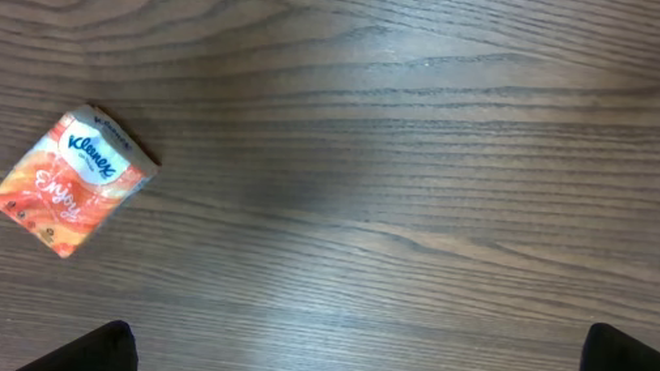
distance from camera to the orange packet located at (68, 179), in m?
~0.24 m
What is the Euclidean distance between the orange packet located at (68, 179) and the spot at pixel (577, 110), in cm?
~30 cm
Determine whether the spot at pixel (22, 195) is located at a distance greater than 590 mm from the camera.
no
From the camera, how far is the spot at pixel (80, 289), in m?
~0.29 m
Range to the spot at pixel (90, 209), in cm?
~24 cm
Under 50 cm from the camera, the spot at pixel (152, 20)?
yes
